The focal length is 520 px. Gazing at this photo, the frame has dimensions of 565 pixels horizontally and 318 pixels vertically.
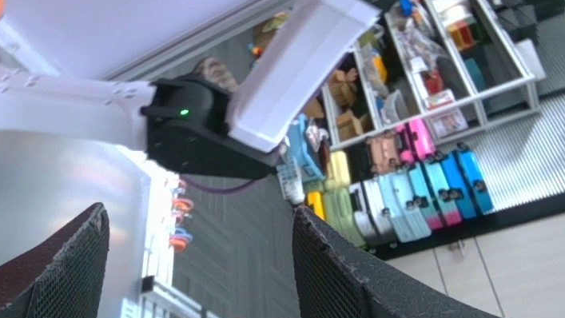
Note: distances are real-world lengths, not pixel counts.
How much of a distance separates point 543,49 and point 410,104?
3.713ft

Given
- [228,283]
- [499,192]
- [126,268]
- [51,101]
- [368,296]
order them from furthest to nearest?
[499,192] → [228,283] → [126,268] → [51,101] → [368,296]

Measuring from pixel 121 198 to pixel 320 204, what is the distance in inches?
138.15

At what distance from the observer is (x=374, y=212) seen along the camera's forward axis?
4170 mm

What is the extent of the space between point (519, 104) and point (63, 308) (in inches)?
189.66

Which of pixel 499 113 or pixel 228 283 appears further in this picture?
pixel 499 113

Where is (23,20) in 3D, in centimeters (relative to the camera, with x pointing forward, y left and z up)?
(77.2, 41.4, 22.3)

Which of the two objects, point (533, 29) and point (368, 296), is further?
point (533, 29)

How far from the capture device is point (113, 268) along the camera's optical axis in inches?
32.75

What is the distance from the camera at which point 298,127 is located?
4328mm

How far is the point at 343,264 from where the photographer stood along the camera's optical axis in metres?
0.100

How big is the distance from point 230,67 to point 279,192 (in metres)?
1.086

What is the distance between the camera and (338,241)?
0.114 metres

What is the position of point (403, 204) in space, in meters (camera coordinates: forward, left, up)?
(4.107, -0.886, -0.344)

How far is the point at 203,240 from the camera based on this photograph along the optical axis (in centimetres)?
279.5

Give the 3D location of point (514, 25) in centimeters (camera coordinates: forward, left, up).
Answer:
(461.1, -190.1, 112.0)

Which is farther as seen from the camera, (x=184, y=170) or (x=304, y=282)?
(x=184, y=170)

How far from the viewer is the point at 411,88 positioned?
471.0 cm

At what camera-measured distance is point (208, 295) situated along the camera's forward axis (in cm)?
265.4

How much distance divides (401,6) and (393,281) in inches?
211.68

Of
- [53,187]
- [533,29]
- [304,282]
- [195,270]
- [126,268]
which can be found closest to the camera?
[304,282]

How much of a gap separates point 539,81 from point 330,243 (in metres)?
4.885

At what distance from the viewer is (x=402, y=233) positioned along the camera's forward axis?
423.3 cm
